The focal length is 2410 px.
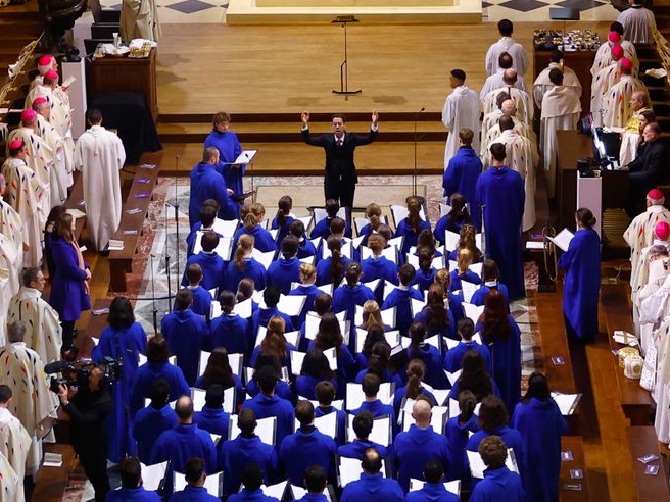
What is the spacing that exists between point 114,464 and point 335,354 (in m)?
1.79

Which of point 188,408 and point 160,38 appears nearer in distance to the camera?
point 188,408

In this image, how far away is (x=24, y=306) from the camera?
55.9 feet

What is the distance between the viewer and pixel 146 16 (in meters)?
24.0

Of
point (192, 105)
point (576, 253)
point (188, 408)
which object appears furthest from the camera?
point (192, 105)

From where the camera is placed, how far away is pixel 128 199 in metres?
21.8

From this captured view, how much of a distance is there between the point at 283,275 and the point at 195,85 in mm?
6813

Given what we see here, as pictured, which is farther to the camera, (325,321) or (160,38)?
(160,38)

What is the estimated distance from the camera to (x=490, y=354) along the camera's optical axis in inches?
671

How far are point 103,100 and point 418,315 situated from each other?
255 inches

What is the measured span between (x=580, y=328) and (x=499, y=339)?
5.42 ft

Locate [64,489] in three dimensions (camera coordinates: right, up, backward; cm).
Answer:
(-187, -165, -1681)

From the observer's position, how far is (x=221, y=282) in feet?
59.2

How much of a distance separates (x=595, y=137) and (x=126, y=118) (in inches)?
185

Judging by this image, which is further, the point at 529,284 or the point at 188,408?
the point at 529,284

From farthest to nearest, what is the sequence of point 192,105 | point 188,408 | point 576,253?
1. point 192,105
2. point 576,253
3. point 188,408

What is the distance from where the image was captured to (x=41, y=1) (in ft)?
80.3

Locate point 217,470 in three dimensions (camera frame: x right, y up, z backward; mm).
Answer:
(-751, -1401, -15448)

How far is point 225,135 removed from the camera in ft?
67.3

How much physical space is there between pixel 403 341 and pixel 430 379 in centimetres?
72

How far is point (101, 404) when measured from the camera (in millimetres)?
16044

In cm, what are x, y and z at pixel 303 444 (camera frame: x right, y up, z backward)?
(-19, -120, -1506)

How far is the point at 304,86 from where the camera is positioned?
24.2 metres
